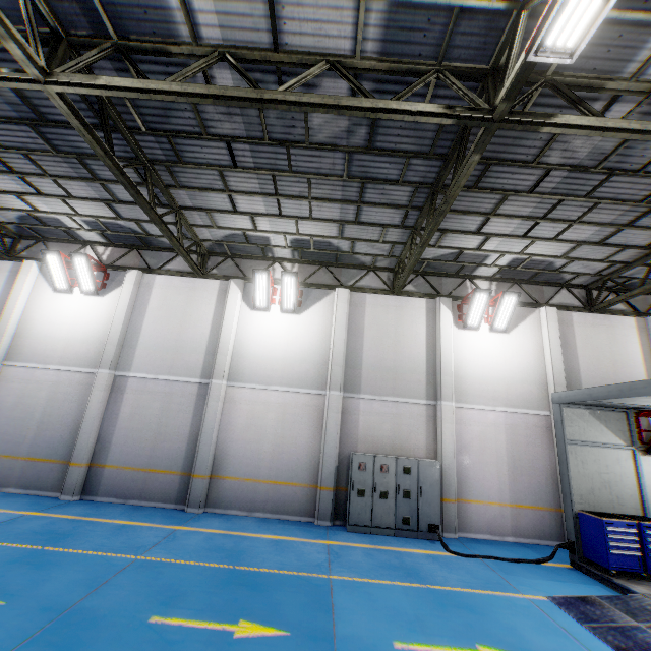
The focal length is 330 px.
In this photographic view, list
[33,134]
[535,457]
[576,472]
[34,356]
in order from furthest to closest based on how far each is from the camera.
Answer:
[34,356], [535,457], [576,472], [33,134]

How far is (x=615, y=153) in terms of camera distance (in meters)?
7.00

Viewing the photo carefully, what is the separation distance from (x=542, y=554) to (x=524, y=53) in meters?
11.9

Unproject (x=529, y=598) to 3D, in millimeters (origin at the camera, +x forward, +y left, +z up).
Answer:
(6590, -4129, -5529)

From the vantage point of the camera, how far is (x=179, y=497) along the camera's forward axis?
10.5 metres

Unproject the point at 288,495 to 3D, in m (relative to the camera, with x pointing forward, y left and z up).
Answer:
(10.53, 1.20, -5.51)

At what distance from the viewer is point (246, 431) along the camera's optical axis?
11086 millimetres

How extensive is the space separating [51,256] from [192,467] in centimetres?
904

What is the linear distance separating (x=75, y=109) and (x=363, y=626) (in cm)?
1030

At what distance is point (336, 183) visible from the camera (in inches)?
344

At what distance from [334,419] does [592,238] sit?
9.91 metres

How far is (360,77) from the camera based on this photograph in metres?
6.05

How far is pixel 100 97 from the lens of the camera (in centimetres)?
672

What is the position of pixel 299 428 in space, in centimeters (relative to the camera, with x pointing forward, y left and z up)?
(1114, 89, -353)

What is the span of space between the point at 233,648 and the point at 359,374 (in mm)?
8151

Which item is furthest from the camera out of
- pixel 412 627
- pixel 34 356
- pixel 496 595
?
pixel 34 356

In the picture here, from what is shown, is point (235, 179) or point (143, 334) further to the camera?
point (143, 334)

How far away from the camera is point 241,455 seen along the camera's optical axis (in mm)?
10867

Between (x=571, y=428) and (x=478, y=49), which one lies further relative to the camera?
(x=571, y=428)

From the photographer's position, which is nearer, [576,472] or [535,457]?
[576,472]

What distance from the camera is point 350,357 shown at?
11891mm

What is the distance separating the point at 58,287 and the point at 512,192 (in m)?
15.5

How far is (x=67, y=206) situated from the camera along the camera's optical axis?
1095cm
